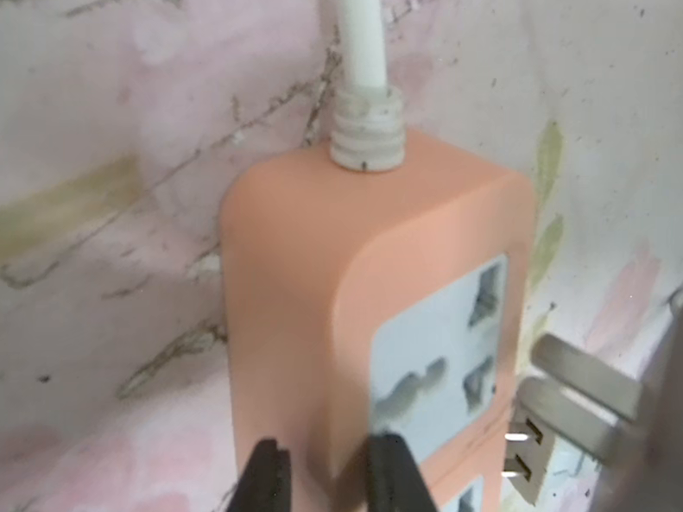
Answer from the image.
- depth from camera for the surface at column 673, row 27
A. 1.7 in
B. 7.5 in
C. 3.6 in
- B.
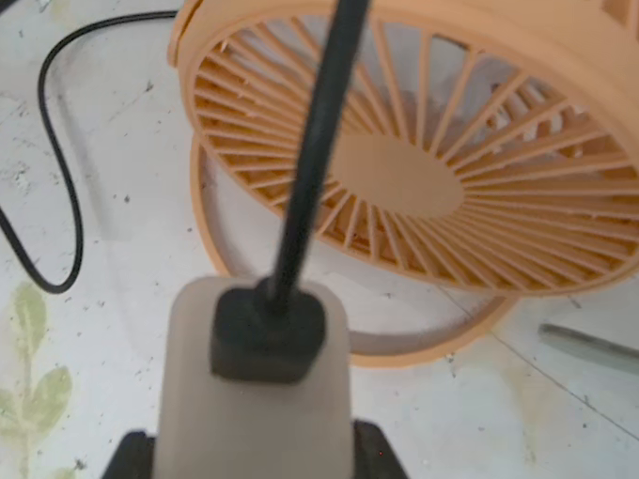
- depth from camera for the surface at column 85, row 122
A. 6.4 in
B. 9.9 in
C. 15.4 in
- B.
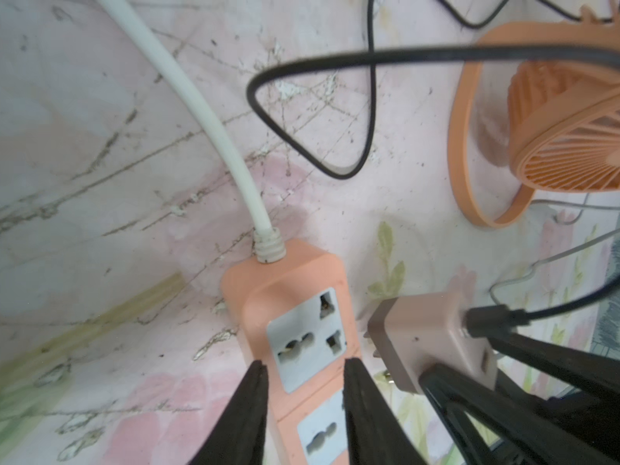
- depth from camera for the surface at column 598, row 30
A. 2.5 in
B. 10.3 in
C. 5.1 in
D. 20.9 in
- C.
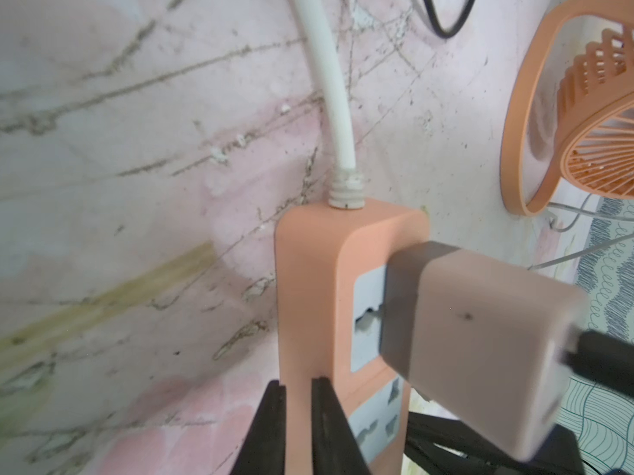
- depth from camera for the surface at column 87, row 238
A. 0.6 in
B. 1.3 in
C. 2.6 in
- C.
